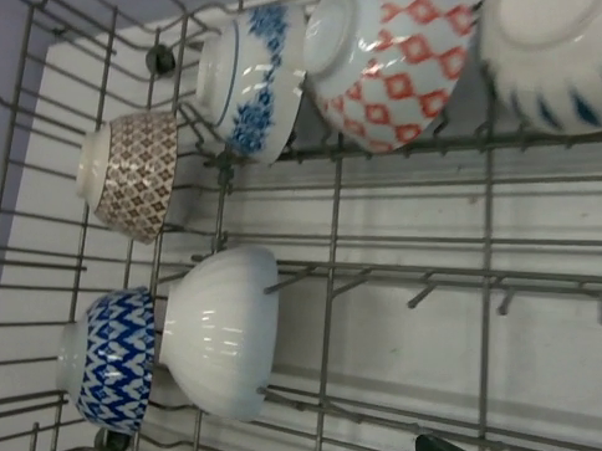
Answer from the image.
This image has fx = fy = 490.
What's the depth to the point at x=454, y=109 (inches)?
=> 12.7 in
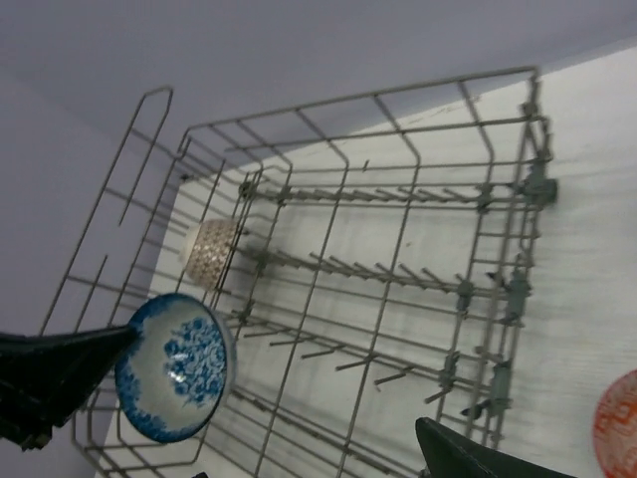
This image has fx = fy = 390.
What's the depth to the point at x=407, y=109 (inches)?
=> 19.3 in
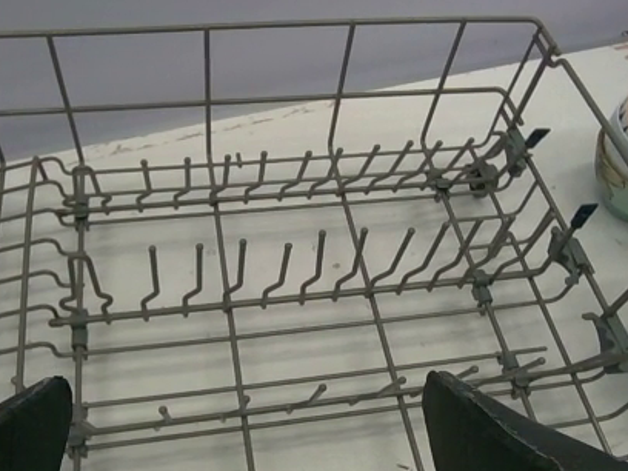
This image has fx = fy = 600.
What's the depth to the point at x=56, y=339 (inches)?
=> 17.0 in
